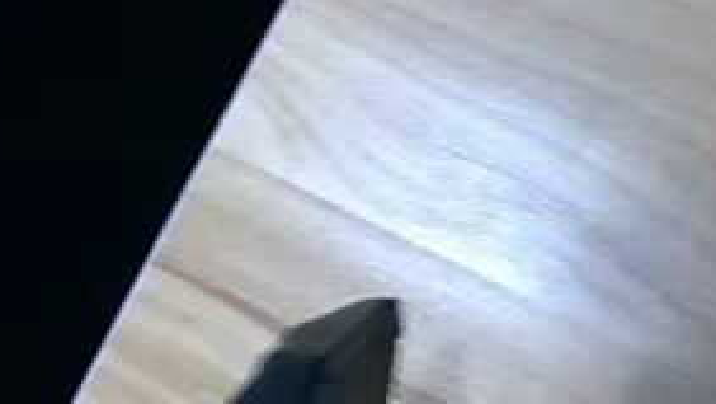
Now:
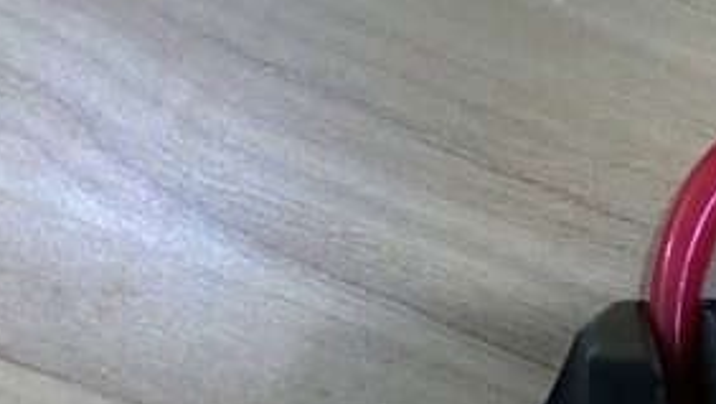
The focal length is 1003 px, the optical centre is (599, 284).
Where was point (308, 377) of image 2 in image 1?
out of view
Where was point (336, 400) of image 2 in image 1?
out of view
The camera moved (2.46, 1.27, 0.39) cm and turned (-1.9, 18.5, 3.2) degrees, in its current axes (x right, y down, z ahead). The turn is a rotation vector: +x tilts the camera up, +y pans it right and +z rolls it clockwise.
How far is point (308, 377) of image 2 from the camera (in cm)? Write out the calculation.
Match in image 1: out of view, so can't triangulate
Depth ≈ 12.3 cm
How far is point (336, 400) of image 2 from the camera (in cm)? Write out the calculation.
Match in image 1: out of view, so can't triangulate
Depth ≈ 12.2 cm
